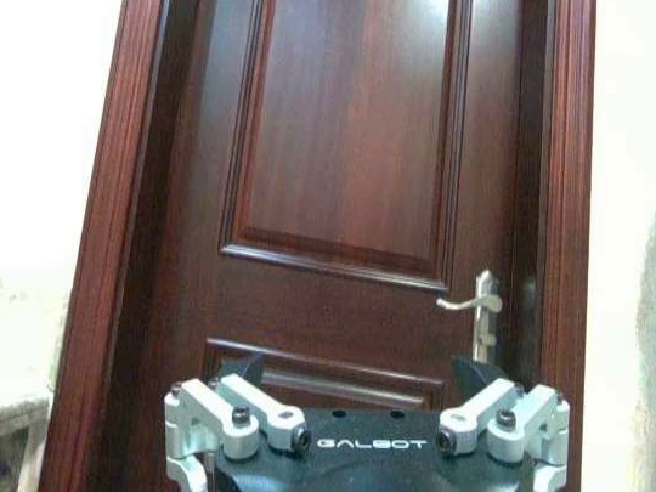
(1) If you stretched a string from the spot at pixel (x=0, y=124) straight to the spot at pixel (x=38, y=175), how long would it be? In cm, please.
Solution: 10.0 centimeters
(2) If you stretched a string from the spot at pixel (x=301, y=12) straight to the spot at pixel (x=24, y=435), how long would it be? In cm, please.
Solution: 72.9 centimeters
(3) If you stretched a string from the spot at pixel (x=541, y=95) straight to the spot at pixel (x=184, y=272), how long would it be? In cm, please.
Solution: 70.6 centimeters
